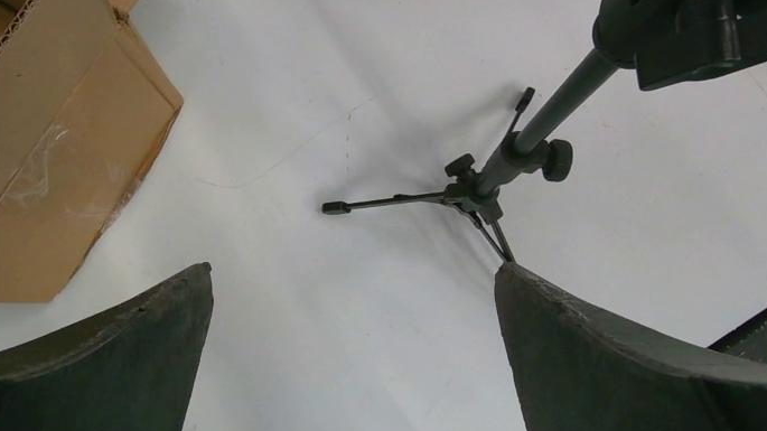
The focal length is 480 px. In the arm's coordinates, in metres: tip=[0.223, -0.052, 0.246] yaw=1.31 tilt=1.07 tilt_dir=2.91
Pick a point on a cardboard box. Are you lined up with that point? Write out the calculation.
Cardboard box: pixel (31, 102)
Going straight down, the gripper lands at: (374, 294)
Error right in the image ≈ -0.170 m
Error up in the image ≈ 0.093 m
Image right, in the arm's axes = (cos(yaw), sin(yaw)) = (cos(1.31), sin(1.31)) = (0.258, 0.966)
Image up, in the arm's axes = (-sin(yaw), cos(yaw)) = (-0.966, 0.258)
Move = error right · image right + error up · image up = -0.170 · (0.258, 0.966) + 0.093 · (-0.966, 0.258) = (-0.134, -0.140) m
Target = tip + move = (0.223, -0.052) + (-0.134, -0.140) = (0.089, -0.192) m
Length of the move = √((-0.134)² + (-0.140)²) = 0.194 m
Lined up (within 0.02 m)? 0.194 ≥ 0.02, so no
